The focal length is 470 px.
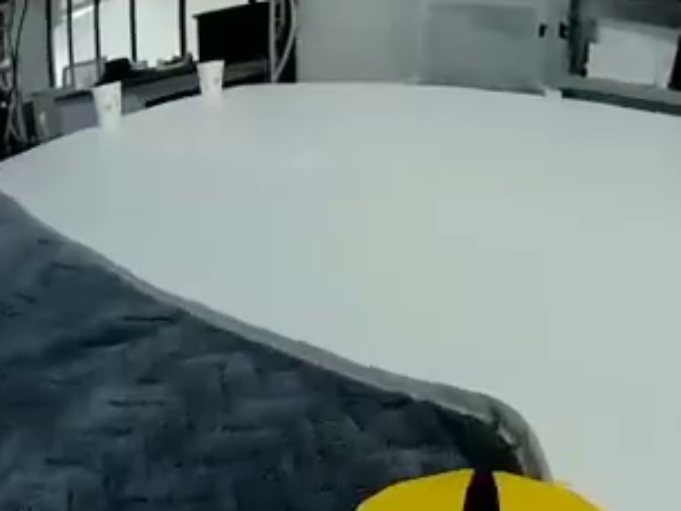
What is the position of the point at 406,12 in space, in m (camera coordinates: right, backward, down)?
(0.303, -2.389, -1.361)

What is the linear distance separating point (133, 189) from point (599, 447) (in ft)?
1.497

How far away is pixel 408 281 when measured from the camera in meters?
0.245

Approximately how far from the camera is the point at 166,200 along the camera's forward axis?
1.329 ft

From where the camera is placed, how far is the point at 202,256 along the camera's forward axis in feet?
0.964

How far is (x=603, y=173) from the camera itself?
390mm

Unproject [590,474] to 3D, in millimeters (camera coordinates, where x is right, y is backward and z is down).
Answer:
(76, -124, 72)

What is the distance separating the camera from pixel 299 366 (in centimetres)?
18.7

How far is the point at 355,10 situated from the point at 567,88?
1.392 meters

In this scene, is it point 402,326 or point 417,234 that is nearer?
point 402,326

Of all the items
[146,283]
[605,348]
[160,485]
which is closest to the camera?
[160,485]

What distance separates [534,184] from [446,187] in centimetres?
7.5

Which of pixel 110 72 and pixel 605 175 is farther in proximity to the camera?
pixel 110 72

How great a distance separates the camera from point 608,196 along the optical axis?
33.5 cm

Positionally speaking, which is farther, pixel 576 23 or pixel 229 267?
pixel 576 23

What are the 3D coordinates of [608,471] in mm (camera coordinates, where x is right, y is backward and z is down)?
(82, -123, 72)

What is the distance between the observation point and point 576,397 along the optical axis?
15.5 cm

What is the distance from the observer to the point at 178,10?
418.3 centimetres

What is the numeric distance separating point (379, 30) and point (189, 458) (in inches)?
106.99

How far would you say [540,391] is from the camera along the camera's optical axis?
0.162 m

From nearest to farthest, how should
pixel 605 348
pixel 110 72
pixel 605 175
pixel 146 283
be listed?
pixel 605 348
pixel 146 283
pixel 605 175
pixel 110 72

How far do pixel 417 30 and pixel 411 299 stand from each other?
100.17 inches

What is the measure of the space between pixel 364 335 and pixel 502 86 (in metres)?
1.797
